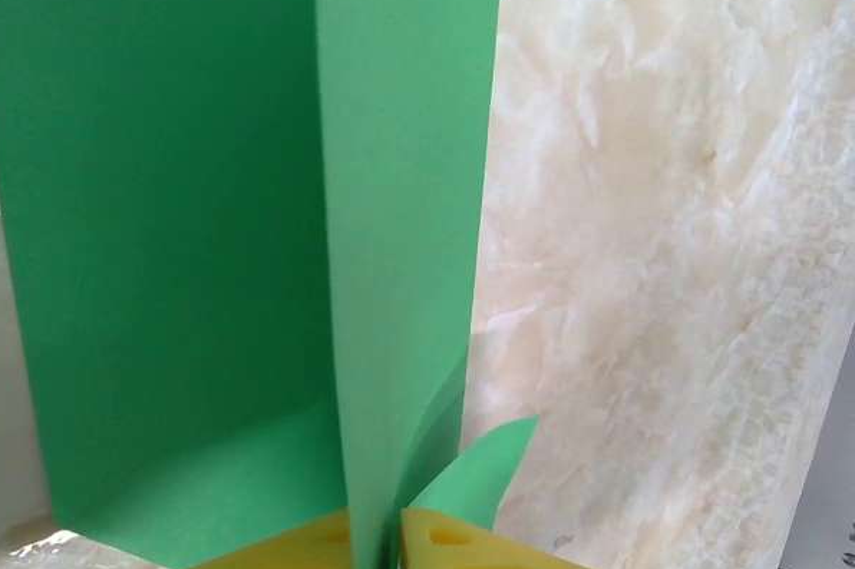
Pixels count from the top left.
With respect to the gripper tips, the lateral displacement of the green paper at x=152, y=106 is 4 centimeters to the left.
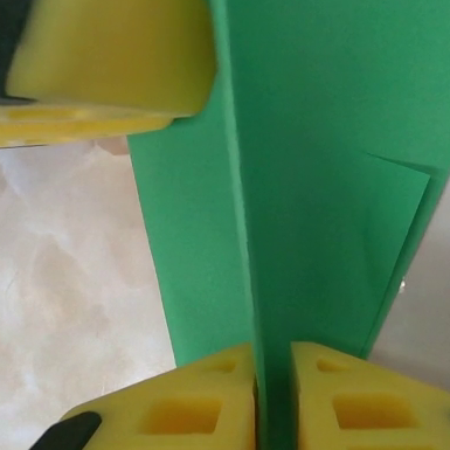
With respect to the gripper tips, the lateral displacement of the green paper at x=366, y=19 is 2 centimeters to the right.
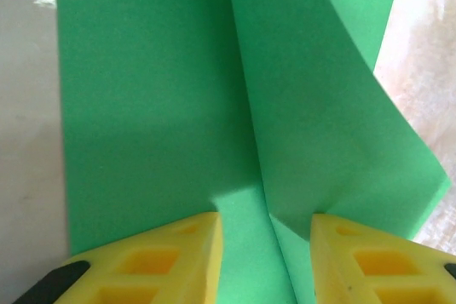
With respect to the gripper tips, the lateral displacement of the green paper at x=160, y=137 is 2 centimeters to the left.
